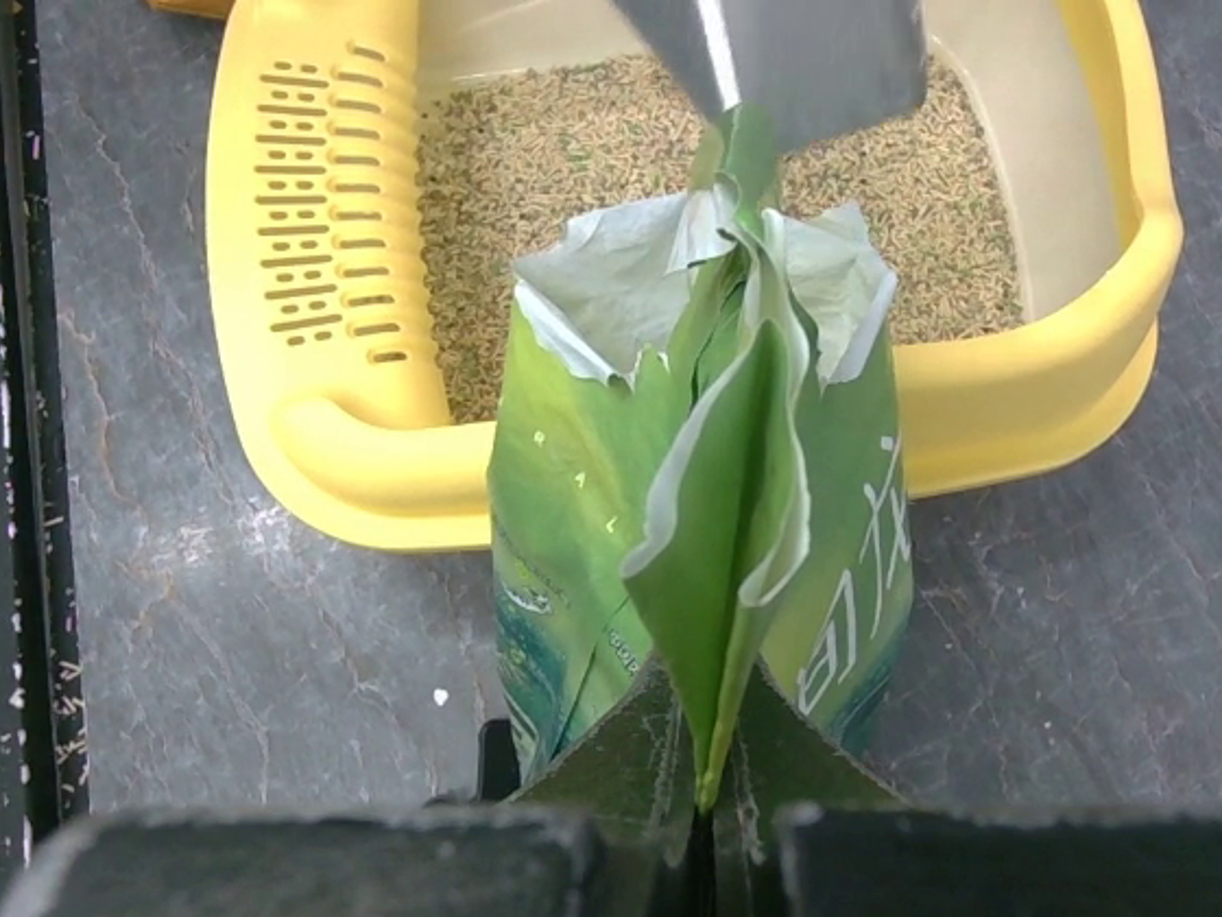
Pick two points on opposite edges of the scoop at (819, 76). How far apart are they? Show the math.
Real size ≈ 5.2 cm
Edges: (675, 76), (926, 76)
Apparent size = 926 − 675 = 251 px
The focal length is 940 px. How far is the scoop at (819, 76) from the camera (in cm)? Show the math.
Depth = focal length × real size / apparent size = 940 × 5.2 / 251 = 19.5 cm
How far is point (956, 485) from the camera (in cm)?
35.1
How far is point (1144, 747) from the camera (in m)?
0.420
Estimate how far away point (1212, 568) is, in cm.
43.9
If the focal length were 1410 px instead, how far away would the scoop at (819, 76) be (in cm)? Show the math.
Depth = focal length × real size / apparent size = 1410 × 5.2 / 251 = 29.2 cm
